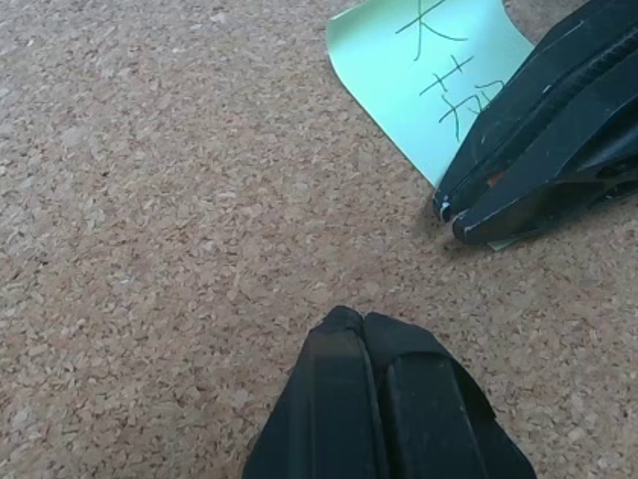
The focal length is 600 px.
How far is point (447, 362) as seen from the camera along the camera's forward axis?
3.12 inches

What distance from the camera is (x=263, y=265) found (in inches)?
4.50

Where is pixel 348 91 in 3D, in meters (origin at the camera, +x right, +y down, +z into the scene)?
(0.007, -0.035, 0.145)

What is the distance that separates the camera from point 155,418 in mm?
96

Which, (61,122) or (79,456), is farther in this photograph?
(61,122)

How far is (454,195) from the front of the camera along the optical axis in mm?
112

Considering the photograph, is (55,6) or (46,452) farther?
(55,6)

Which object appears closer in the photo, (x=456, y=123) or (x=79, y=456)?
(x=79, y=456)

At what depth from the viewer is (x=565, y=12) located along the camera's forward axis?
16.7 centimetres

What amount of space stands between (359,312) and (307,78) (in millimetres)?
66

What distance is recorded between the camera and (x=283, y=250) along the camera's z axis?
117mm

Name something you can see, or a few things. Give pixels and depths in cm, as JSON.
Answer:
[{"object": "green note", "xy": [439, 60], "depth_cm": 15.2}]

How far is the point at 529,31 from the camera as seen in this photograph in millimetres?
162

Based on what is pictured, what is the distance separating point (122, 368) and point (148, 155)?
5.1 cm

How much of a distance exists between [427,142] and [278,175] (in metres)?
0.03

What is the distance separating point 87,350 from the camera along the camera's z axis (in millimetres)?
103

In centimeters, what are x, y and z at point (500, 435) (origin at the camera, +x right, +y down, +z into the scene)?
(2.2, 2.4, 7.2)

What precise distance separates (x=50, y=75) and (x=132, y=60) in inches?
0.79
